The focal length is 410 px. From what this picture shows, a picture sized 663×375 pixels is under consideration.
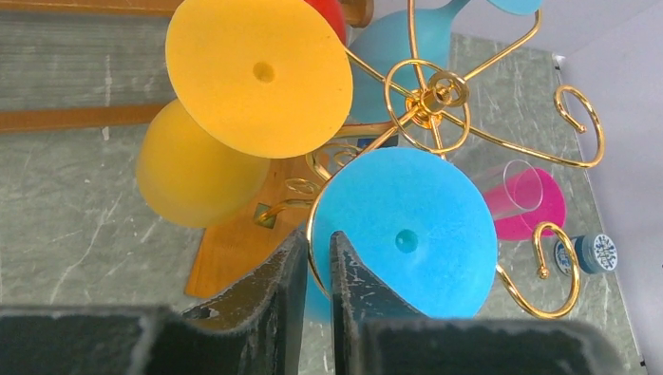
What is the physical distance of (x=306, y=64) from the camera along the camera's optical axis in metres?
0.170

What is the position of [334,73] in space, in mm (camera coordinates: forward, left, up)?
(174, -1, 48)

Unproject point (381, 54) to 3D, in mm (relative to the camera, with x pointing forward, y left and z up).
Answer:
(327, -40, 106)

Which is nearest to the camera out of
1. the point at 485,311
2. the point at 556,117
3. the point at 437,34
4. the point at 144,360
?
the point at 144,360

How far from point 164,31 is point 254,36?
1.351 feet

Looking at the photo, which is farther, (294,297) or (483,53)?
(483,53)

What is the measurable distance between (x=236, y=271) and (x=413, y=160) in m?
0.330

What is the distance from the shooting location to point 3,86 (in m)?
0.419

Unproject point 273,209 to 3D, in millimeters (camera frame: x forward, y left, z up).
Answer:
(480, 68, -25)

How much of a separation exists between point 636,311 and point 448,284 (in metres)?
0.831

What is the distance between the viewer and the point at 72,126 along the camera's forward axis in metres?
0.424

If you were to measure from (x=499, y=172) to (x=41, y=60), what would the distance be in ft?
1.638

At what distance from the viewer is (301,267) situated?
11.6 centimetres

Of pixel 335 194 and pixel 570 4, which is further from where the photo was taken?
pixel 570 4

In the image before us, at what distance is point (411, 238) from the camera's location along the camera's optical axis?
16.3 centimetres

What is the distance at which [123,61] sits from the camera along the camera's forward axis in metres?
0.477

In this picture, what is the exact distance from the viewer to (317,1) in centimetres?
28.4

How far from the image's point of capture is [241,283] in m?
0.094

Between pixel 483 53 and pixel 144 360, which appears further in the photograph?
pixel 483 53

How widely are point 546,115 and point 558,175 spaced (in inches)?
4.84

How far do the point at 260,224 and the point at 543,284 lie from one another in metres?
0.484

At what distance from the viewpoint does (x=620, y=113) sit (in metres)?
0.782

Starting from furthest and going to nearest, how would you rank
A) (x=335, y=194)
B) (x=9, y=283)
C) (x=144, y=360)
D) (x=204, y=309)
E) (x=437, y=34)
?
(x=9, y=283) > (x=437, y=34) > (x=335, y=194) > (x=204, y=309) > (x=144, y=360)
